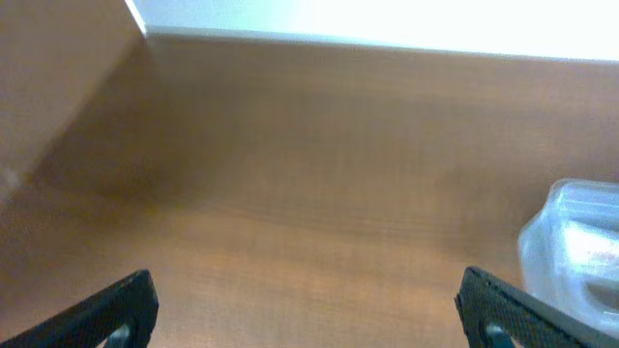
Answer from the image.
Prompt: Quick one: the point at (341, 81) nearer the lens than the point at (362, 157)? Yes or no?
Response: no

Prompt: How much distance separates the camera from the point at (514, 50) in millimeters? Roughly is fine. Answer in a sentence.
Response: Looking through the camera, the point at (514, 50) is about 594 mm away.

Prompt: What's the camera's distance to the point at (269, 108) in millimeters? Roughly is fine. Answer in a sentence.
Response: Looking through the camera, the point at (269, 108) is about 557 mm away.

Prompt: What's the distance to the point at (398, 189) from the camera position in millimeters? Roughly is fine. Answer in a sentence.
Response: Along the camera's viewing axis, the point at (398, 189) is 451 mm out.

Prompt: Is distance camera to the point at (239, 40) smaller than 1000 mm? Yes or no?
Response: yes

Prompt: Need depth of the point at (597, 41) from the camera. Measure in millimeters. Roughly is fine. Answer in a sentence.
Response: In this image, the depth of the point at (597, 41) is roughly 548 mm.

